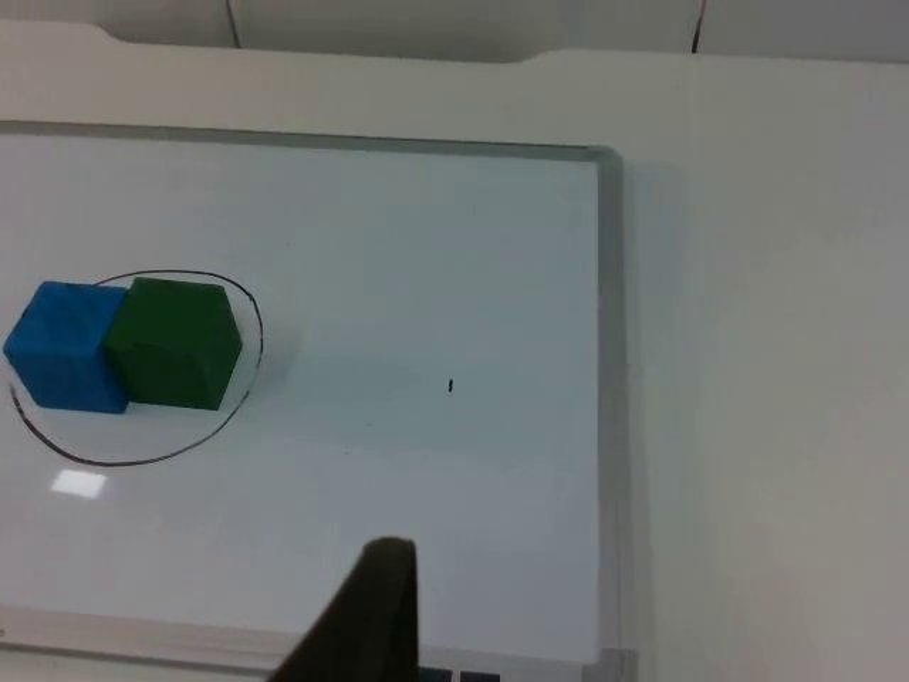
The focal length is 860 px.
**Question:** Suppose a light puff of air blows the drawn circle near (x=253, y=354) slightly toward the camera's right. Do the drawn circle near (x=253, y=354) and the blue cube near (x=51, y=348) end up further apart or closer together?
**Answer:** Further apart

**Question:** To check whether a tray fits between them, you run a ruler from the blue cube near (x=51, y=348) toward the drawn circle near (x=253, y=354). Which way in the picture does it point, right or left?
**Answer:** Right

